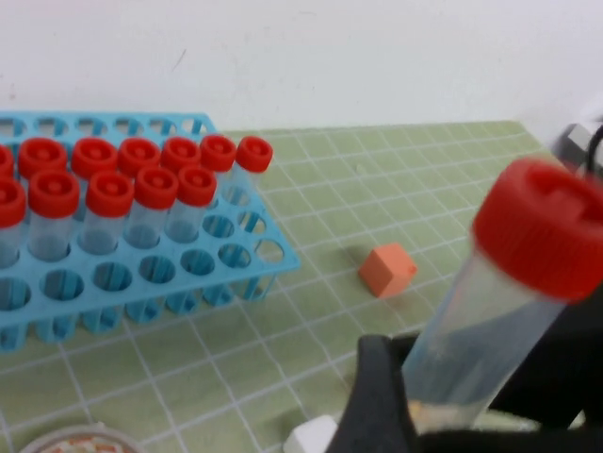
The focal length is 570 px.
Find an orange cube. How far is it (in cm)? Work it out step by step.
Position in the image: (386, 270)
Opposite edges: (367, 286), (407, 254)
Size in pixels = √((407 − 367)² + (286 − 254)²) = 51 px
Physical size ≈ 4.8 cm
Depth = focal length × physical size / size in pixels = 570 × 4.8 / 51 = 53.6 cm
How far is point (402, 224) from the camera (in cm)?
61.1
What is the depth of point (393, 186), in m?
0.66
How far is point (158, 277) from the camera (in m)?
0.41
